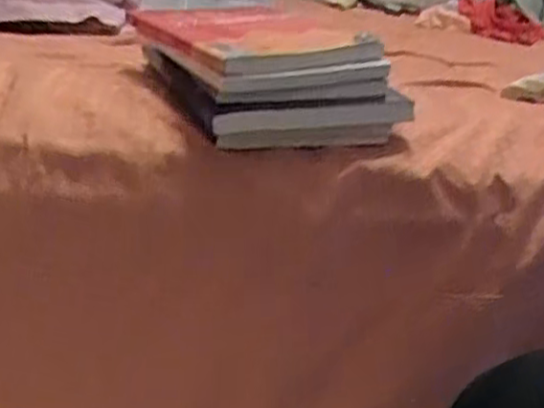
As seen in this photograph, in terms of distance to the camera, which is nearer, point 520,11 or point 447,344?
point 447,344

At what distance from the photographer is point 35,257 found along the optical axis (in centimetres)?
54.6

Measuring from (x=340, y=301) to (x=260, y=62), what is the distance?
19.9cm

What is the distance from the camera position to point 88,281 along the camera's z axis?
22.59 inches

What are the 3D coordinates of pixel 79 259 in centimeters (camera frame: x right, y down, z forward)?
(-15.3, 4.4, 55.9)

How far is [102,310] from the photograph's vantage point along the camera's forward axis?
1.944ft

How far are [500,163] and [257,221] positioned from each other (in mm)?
203

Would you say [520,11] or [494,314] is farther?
[520,11]

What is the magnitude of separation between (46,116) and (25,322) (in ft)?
0.568

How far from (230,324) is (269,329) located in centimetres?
3.4

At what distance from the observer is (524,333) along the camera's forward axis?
1.874ft

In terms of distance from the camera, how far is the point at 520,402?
0.441m

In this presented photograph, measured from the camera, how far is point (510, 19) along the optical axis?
1.580m

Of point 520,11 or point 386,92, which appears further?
point 520,11

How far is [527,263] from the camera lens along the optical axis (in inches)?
21.79

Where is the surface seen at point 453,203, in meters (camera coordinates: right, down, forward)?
(0.144, 0.000, 0.552)

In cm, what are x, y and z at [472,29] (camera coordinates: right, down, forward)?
(42.8, -37.3, 148.7)

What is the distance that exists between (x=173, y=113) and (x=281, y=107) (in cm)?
8.6

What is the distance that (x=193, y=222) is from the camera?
1.811 feet

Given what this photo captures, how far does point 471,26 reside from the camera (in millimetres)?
1494
